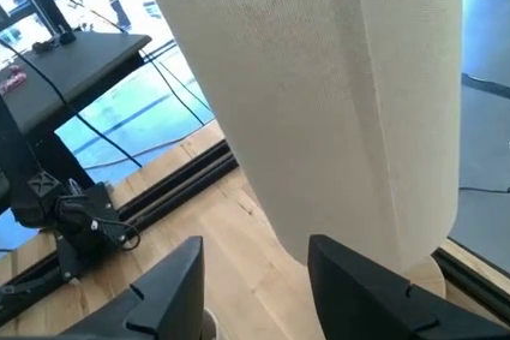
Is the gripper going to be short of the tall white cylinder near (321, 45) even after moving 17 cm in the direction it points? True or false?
false
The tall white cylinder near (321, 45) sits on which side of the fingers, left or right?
right
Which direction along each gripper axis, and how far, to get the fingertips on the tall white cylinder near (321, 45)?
right 2.9 cm, up 5.3 cm, forward 7.8 cm
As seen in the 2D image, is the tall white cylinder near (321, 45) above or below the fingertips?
above
